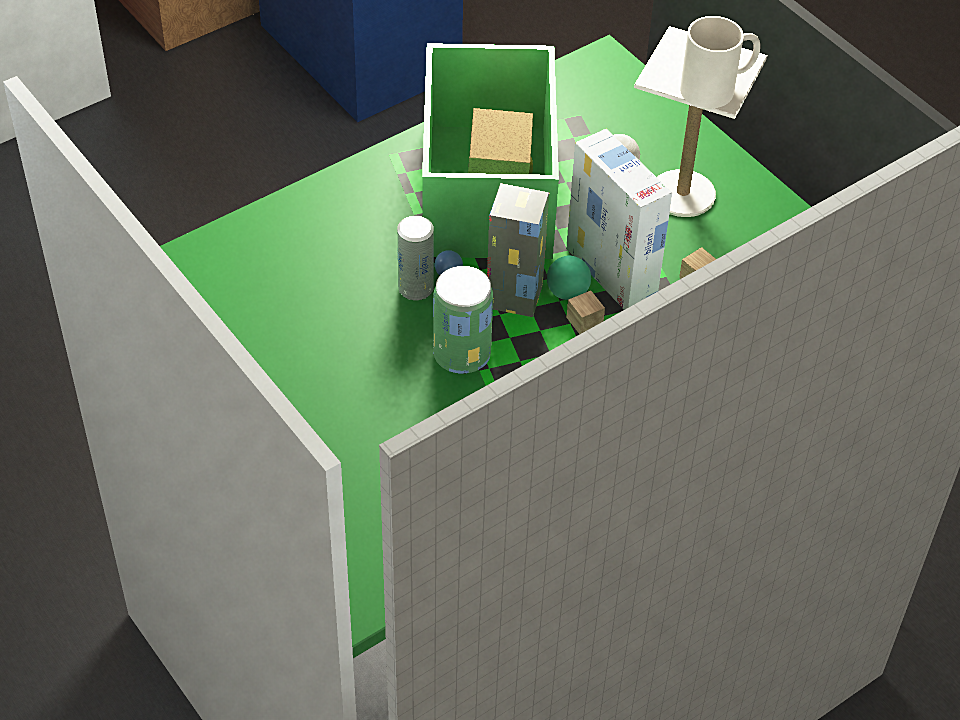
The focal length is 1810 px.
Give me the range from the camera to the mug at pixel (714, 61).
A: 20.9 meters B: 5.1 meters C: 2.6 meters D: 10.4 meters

C

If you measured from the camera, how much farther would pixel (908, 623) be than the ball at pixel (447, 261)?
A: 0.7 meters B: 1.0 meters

A

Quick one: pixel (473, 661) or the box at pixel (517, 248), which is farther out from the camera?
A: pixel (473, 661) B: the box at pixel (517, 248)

B

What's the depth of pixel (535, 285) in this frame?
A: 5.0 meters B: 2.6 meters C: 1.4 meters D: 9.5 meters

B

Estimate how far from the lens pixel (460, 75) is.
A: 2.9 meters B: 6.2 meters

A

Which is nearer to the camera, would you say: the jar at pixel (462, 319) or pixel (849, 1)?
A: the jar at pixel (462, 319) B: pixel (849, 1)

A

